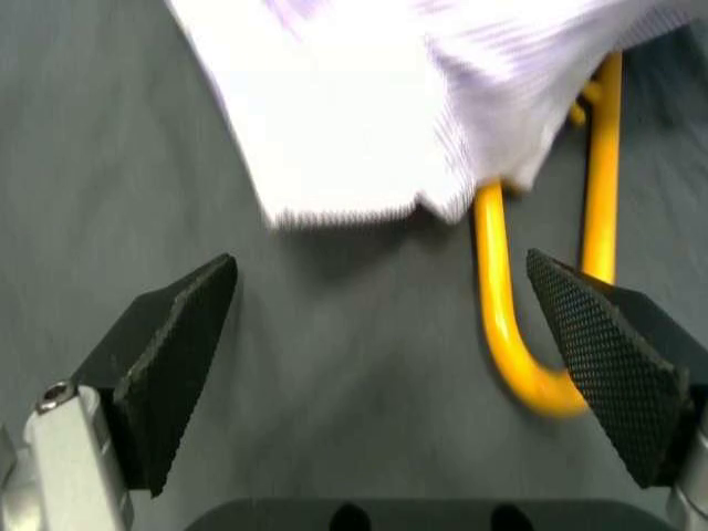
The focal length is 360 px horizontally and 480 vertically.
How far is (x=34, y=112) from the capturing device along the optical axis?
13.7 cm

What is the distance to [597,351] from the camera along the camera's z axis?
89 millimetres

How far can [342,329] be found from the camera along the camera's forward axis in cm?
14.5

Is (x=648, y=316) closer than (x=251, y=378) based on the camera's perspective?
Yes

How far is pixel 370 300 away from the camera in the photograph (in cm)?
14.8

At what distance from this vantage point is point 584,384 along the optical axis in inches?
3.79

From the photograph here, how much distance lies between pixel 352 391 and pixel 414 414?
2.6cm

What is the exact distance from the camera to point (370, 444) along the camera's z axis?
5.55 inches

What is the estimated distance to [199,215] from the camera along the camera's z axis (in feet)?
0.472

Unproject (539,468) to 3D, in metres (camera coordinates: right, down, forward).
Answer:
(0.078, 0.062, 0.147)

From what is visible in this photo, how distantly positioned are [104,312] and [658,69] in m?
0.277

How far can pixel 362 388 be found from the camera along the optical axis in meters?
0.143

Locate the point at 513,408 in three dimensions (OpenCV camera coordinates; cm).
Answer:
(6.8, 4.4, 14.9)

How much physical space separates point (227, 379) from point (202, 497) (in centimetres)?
3.2

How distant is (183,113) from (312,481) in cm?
12.1

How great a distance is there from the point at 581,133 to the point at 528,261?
0.084m

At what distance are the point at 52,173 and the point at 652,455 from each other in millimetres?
197

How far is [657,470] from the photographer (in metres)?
0.073

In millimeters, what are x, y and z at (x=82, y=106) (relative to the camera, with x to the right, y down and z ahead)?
(-105, -47, 141)

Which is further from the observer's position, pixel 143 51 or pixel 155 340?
pixel 143 51
